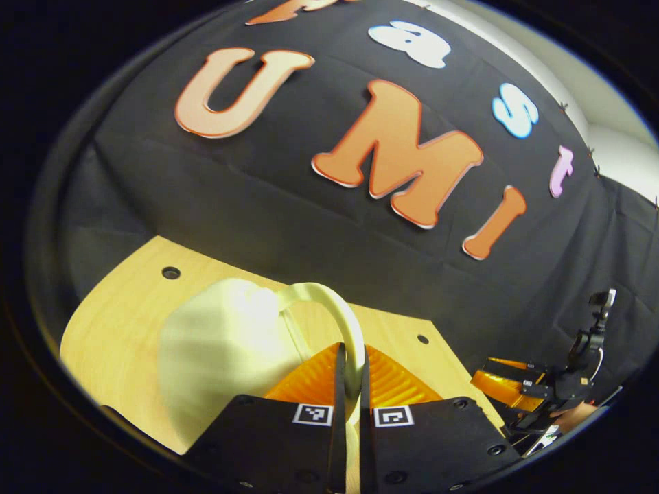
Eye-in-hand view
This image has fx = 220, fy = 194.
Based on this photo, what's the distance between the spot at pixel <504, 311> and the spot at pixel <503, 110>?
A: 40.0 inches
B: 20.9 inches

A

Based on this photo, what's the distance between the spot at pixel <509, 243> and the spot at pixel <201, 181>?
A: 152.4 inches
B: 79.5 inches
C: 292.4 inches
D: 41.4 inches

D

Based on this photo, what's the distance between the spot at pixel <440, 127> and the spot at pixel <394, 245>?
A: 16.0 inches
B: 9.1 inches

A

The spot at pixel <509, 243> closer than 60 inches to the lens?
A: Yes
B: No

A

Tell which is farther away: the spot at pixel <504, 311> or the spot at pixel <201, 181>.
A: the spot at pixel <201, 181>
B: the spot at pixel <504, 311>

B

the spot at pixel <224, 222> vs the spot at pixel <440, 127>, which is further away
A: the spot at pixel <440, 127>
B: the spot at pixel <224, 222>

B

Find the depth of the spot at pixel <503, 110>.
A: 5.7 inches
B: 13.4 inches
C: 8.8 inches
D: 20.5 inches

B

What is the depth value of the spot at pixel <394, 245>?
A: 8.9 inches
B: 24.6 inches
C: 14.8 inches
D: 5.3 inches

B

